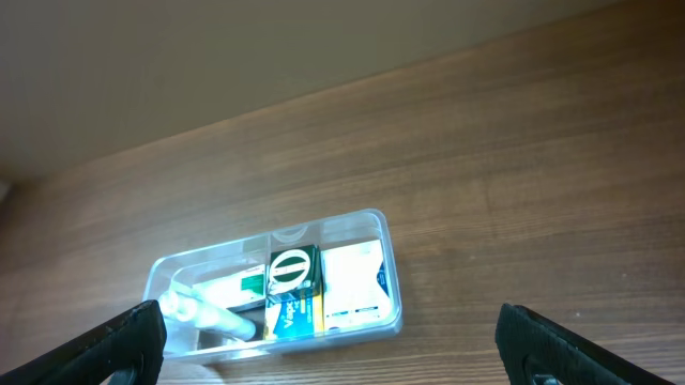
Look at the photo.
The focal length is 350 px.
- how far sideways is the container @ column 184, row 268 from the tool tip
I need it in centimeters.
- 21.5 centimeters left, approximately.
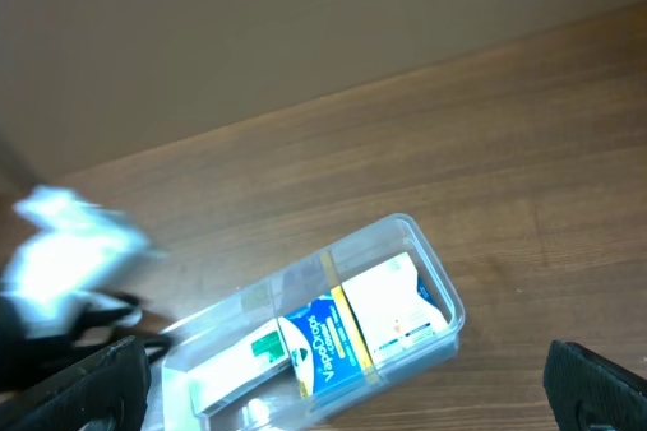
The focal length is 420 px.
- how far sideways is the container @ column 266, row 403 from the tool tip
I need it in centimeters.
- 9.2 centimeters left, approximately.
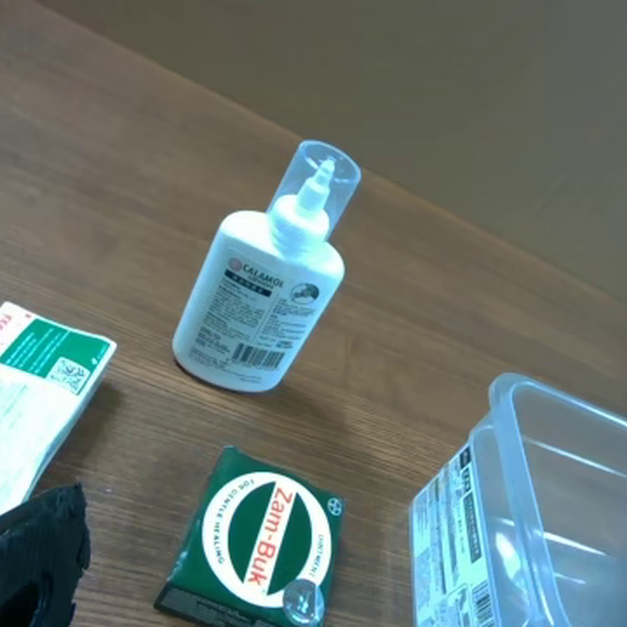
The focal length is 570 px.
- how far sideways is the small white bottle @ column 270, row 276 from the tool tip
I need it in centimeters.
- 4.3 centimeters left, approximately.
